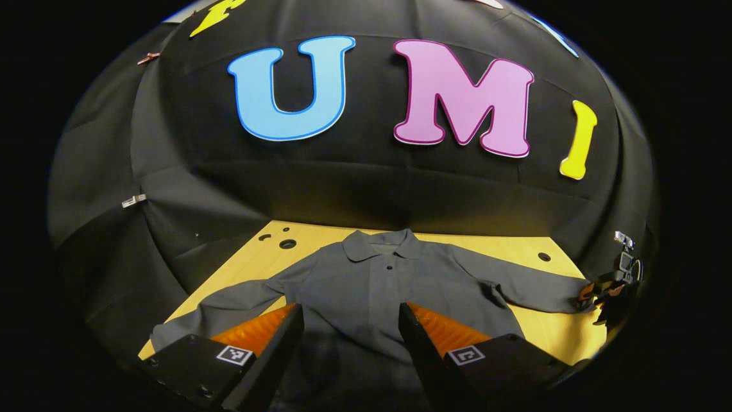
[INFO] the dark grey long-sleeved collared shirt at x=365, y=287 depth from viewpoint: 388 mm
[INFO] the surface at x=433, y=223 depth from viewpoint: 583 mm
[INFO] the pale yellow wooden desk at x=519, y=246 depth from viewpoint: 526 mm
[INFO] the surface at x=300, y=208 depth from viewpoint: 620 mm
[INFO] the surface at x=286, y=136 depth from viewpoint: 454 mm
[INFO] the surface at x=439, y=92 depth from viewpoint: 344 mm
